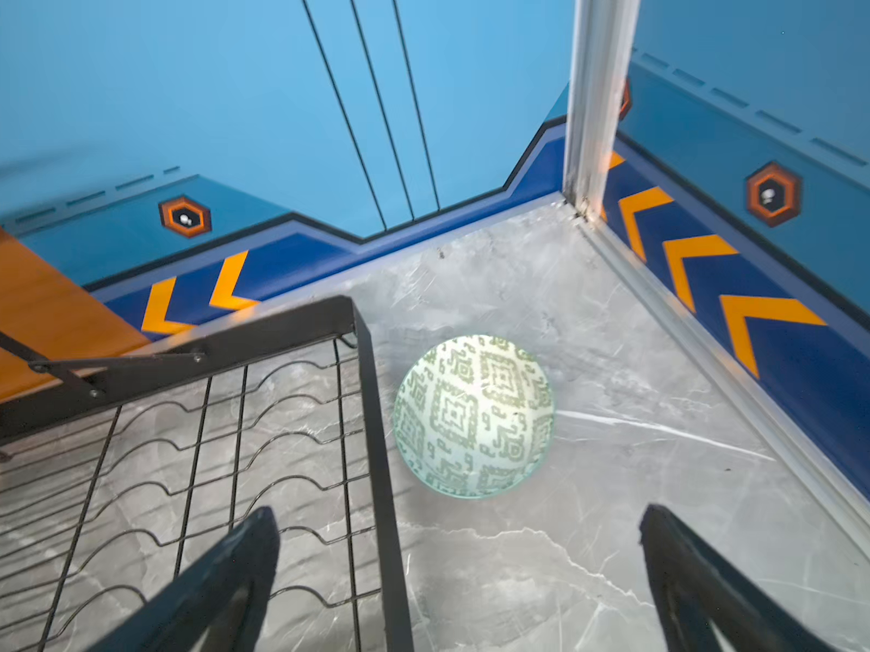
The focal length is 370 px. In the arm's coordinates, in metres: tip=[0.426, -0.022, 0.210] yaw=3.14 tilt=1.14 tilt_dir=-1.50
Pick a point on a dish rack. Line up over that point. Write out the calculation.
Dish rack: at (110, 471)
Spot straight below the gripper: (501, 586)
Gap right in the picture ≈ -0.344 m
Gap up in the picture ≈ 0.085 m
Picture right, in the arm's axes = (cos(yaw), sin(yaw)) = (cos(3.14), sin(3.14)) = (-1.000, 0.002)
Picture up, in the arm's axes = (-sin(yaw), cos(yaw)) = (-0.002, -1.000)
Move = gap right × picture right + gap up × picture up = -0.344 × (-1.000, 0.002) + 0.085 × (-0.002, -1.000) = (0.344, -0.086) m
Target = tip + move = (0.426, -0.022) + (0.344, -0.086) = (0.770, -0.108) m
Distance to move = √(0.344² + (-0.086)²) = 0.355 m
Lined up to begin with (within 0.02 m)? 0.355 ≥ 0.02, so no
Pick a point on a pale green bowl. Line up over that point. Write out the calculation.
Pale green bowl: at (473, 417)
Spot straight below the gripper: (501, 586)
Gap right in the picture ≈ -0.015 m
Gap up in the picture ≈ 0.112 m
Picture right, in the arm's axes = (cos(yaw), sin(yaw)) = (cos(3.14), sin(3.14)) = (-1.000, 0.002)
Picture up, in the arm's axes = (-sin(yaw), cos(yaw)) = (-0.002, -1.000)
Move = gap right × picture right + gap up × picture up = -0.015 × (-1.000, 0.002) + 0.112 × (-0.002, -1.000) = (0.015, -0.112) m
Target = tip + move = (0.426, -0.022) + (0.015, -0.112) = (0.441, -0.134) m
Distance to move = √(0.015² + (-0.112)²) = 0.113 m
Lined up to begin with (within 0.02 m)? 0.113 ≥ 0.02, so no
